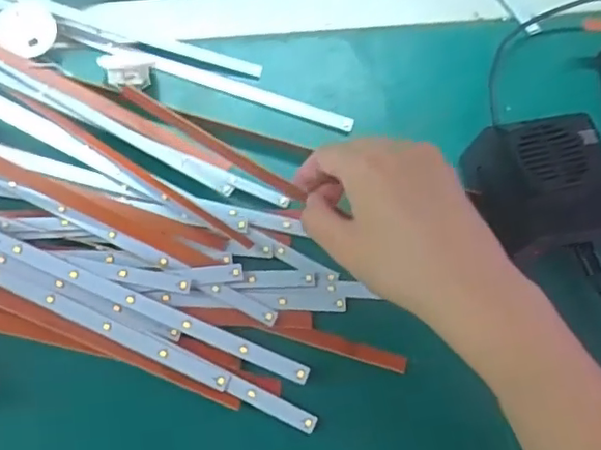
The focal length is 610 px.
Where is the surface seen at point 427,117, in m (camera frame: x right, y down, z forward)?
(0.077, -0.067, 0.419)

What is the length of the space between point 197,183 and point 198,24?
0.128 meters

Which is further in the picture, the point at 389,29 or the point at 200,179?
the point at 389,29

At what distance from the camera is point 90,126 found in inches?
14.53

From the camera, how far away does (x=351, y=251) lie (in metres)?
0.300

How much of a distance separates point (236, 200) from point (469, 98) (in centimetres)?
16.3

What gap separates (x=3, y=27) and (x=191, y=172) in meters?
0.157

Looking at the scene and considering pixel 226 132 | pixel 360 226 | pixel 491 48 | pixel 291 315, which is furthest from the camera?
pixel 491 48

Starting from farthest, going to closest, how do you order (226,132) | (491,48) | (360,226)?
(491,48) → (226,132) → (360,226)

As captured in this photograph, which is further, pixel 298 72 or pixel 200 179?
pixel 298 72

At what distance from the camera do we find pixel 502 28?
0.457m

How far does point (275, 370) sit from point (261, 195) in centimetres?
11.1

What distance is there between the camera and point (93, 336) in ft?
1.002

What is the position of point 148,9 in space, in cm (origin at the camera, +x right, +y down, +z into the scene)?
(-10.7, -14.9, 42.6)

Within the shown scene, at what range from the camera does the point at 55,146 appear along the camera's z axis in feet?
1.154

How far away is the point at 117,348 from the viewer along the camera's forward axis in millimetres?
309

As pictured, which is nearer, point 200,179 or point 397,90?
point 200,179

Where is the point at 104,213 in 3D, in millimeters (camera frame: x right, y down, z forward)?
(-114, -7, 342)

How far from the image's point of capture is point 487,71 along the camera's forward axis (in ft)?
1.414

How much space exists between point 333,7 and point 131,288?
0.268 m

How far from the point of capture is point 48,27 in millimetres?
387

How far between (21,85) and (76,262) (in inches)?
5.19

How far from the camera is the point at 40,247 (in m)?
0.312
